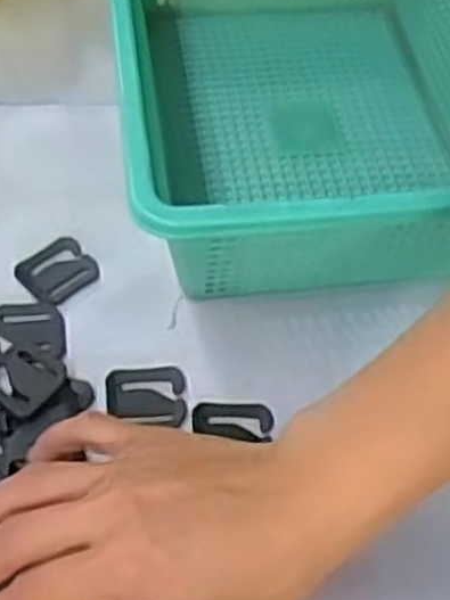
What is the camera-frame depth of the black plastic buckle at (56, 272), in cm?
45.7
